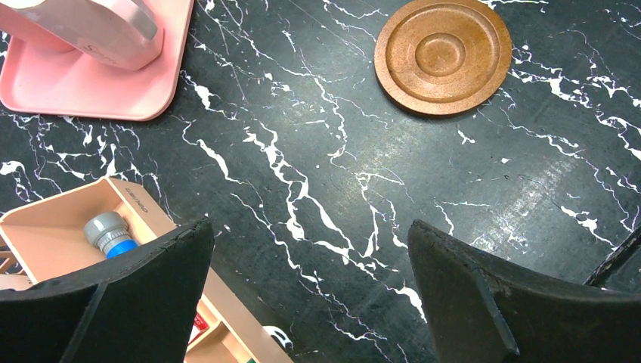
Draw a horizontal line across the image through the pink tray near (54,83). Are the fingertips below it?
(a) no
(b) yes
(b) yes
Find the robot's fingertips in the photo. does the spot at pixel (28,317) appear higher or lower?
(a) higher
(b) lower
(b) lower
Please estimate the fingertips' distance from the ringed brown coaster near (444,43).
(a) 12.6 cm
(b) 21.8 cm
(b) 21.8 cm
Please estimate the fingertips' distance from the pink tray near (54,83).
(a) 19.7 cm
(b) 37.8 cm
(b) 37.8 cm
